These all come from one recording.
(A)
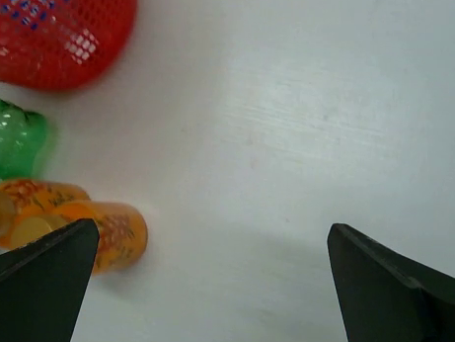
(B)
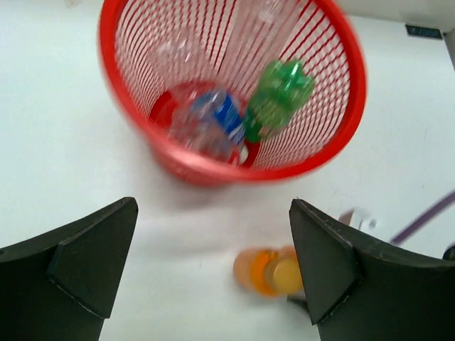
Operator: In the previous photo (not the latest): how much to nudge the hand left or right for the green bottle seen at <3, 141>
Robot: left by 8.3 in
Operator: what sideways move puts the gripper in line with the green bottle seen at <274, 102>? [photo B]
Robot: right by 2.6 in
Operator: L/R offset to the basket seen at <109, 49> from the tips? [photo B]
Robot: left by 3.6 in
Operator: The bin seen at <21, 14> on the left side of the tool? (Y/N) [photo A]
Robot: Y
